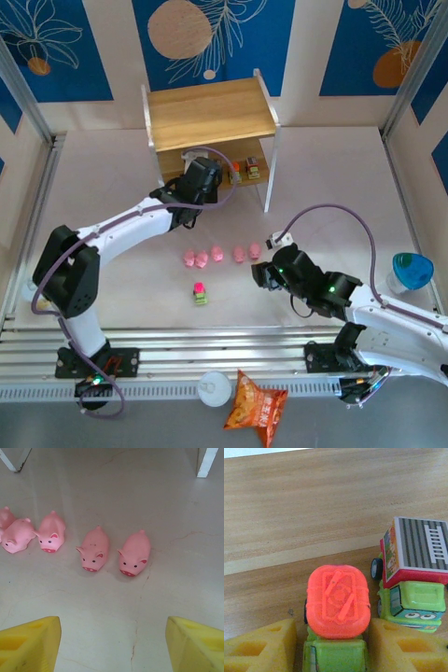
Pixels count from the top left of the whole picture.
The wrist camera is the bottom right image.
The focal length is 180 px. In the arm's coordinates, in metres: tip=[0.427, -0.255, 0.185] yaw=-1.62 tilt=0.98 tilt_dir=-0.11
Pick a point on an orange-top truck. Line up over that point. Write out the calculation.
Orange-top truck: at (337, 607)
Where the gripper would land: (332, 628)
Gap right in the image: about -0.001 m
Gap up in the image: about 0.002 m
Image right, in the arm's axes = (cos(yaw), sin(yaw)) = (cos(-1.62), sin(-1.62)) = (-0.049, -0.999)
Image up, in the arm's axes = (-sin(yaw), cos(yaw)) = (0.999, -0.049)
Move = gap right * image right + gap up * image up = -0.001 * (-0.049, -0.999) + 0.002 * (0.999, -0.049) = (0.002, 0.001) m
New position = tip + move = (0.427, -0.255) + (0.002, 0.001) = (0.429, -0.254) m
Distance to move = sqrt(0.002^2 + 0.001^2) = 0.002 m
Lined up before the move (within 0.02 m)? 0.002 < 0.02, so yes
